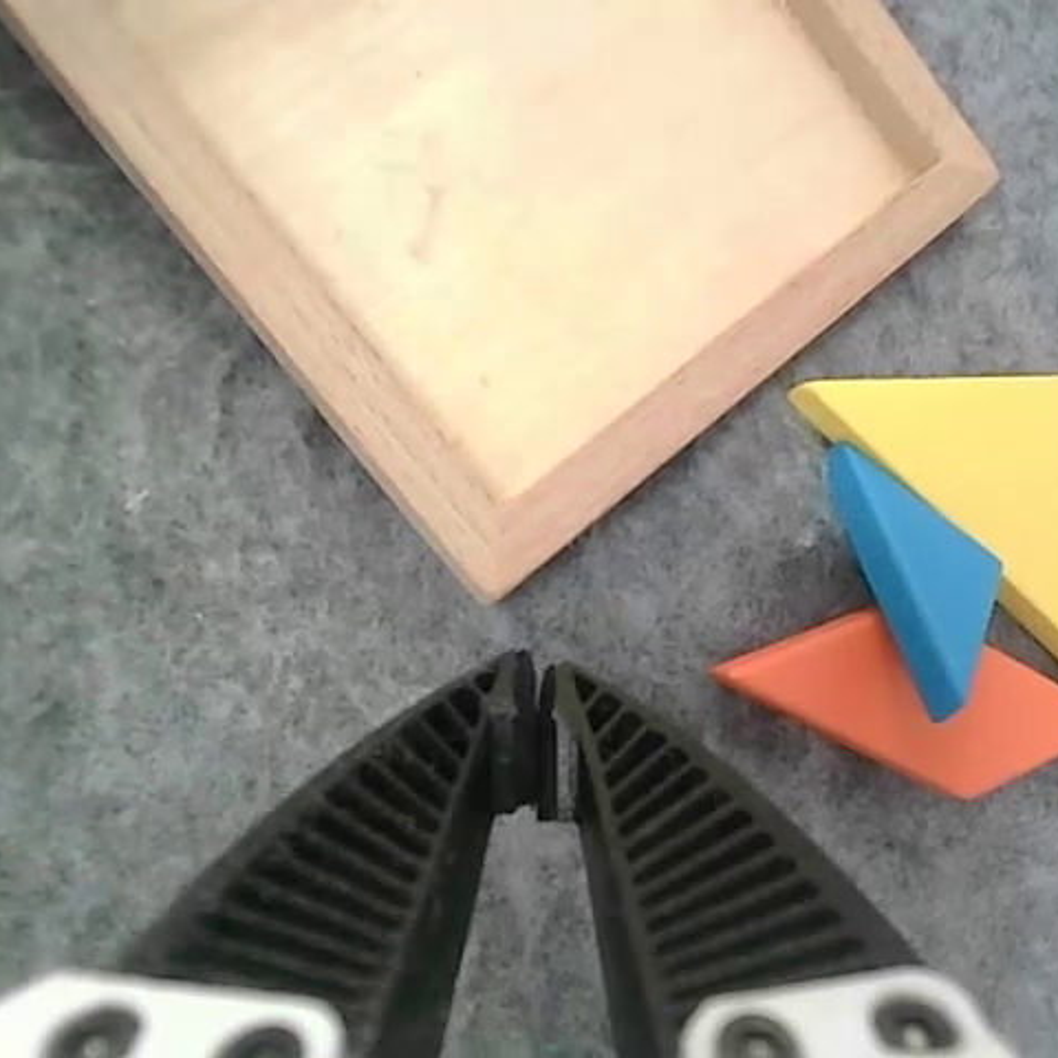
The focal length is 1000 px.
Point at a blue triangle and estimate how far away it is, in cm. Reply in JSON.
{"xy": [913, 576], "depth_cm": 15.8}
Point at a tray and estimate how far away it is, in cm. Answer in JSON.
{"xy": [527, 221], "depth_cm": 16.1}
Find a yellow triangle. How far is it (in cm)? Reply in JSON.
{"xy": [1043, 519], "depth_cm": 17.4}
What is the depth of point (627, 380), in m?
0.162
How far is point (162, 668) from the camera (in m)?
0.139
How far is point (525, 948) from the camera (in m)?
0.148
